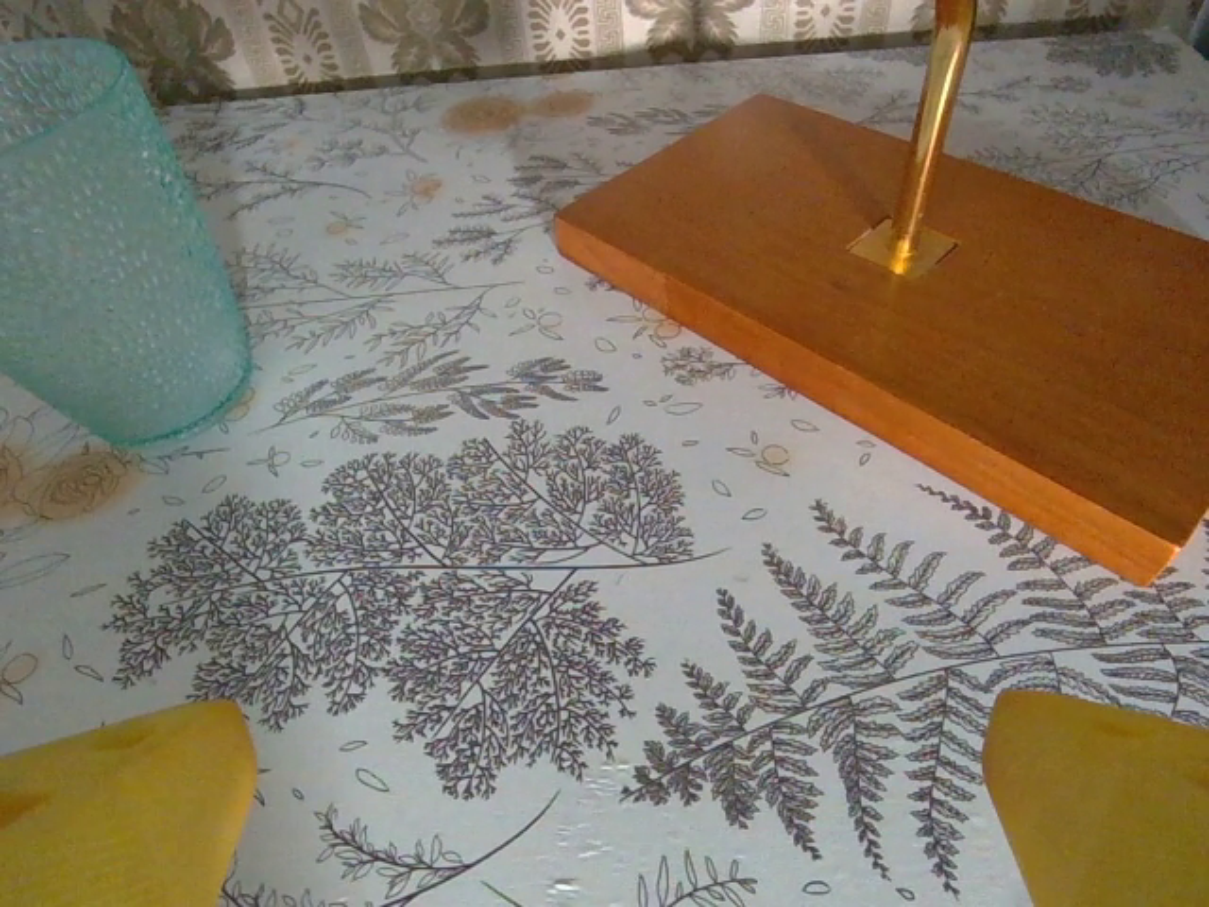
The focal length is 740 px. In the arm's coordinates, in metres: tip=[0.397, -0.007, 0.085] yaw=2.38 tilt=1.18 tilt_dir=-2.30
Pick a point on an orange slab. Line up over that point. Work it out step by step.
Orange slab: pixel (907, 322)
Going straight down, the gripper lands at: (648, 871)
Gap right in the picture ≈ 0.084 m
Gap up in the picture ≈ 0.135 m
Picture right, in the arm's axes = (cos(yaw), sin(yaw)) = (cos(2.38), sin(2.38)) = (-0.724, 0.690)
Picture up, in the arm's axes = (-sin(yaw), cos(yaw)) = (-0.690, -0.724)
Move = gap right × picture right + gap up × picture up = 0.084 × (-0.724, 0.690) + 0.135 × (-0.690, -0.724) = (-0.154, -0.040) m
Target = tip + move = (0.397, -0.007) + (-0.154, -0.040) = (0.243, -0.047) m
Distance to move = √((-0.154)² + (-0.040)²) = 0.159 m
Already lined up (within 0.02 m)? 0.159 ≥ 0.02, so no
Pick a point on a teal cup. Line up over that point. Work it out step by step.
Teal cup: pixel (106, 246)
Going straight down, the gripper lands at: (648, 871)
Gap right in the picture ≈ -0.124 m
Gap up in the picture ≈ 0.125 m
Picture right, in the arm's axes = (cos(yaw), sin(yaw)) = (cos(2.38), sin(2.38)) = (-0.724, 0.690)
Picture up, in the arm's axes = (-sin(yaw), cos(yaw)) = (-0.690, -0.724)
Move = gap right × picture right + gap up × picture up = -0.124 × (-0.724, 0.690) + 0.125 × (-0.690, -0.724) = (0.004, -0.176) m
Target = tip + move = (0.397, -0.007) + (0.004, -0.176) = (0.401, -0.183) m
Distance to move = √(0.004² + (-0.176)²) = 0.176 m
Already lined up (within 0.02 m)? 0.176 ≥ 0.02, so no
